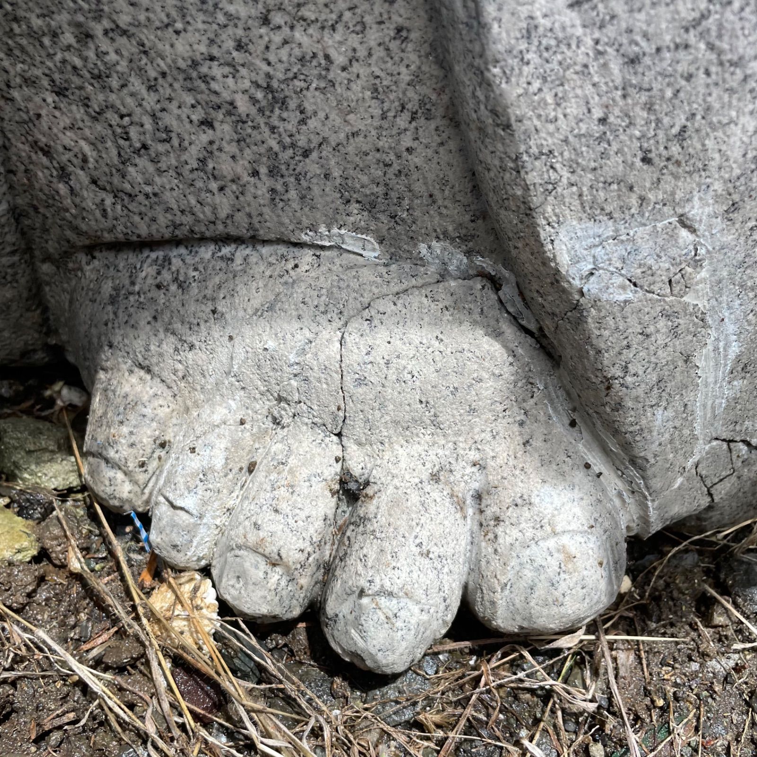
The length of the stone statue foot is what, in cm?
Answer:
19.0 centimeters
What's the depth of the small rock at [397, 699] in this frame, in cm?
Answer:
36.9 centimeters
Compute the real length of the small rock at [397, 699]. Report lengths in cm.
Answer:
2.0 centimeters
